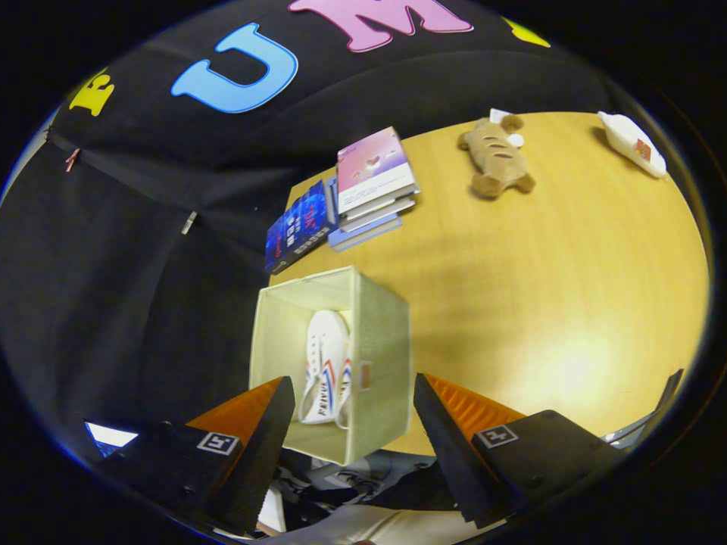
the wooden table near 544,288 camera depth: 29.8 centimeters
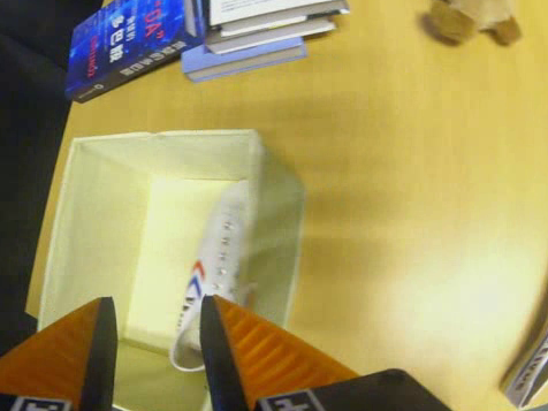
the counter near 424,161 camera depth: 39.3 centimeters
